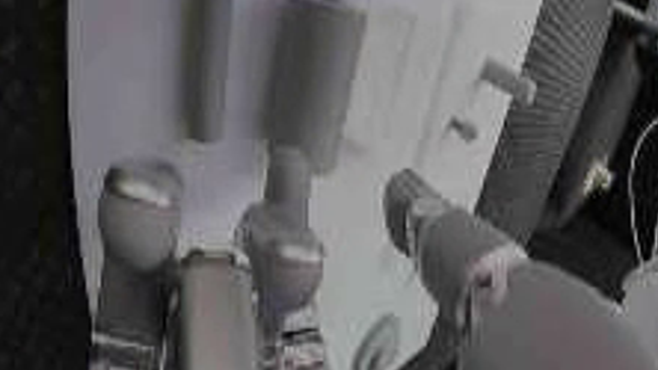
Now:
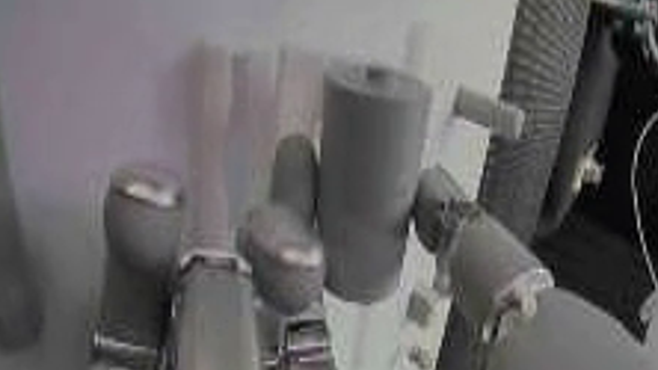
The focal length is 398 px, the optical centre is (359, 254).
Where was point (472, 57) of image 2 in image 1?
[498, 36]
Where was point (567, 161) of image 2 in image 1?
[580, 158]
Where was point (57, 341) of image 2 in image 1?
[199, 158]
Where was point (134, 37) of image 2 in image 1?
out of view
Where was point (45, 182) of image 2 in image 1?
[219, 43]
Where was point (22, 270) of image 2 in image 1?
[208, 89]
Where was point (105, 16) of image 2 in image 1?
out of view
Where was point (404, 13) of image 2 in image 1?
out of view
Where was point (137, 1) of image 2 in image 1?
out of view
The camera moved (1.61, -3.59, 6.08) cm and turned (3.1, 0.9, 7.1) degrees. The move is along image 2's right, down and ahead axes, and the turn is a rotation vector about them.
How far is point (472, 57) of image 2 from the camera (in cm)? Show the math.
In image 1: (498, 36)
Lens distortion: too large to triangulate
Depth ≈ 24.9 cm
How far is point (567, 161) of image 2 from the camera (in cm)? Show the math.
In image 1: (580, 158)
Lens distortion: too large to triangulate
Depth ≈ 130.0 cm
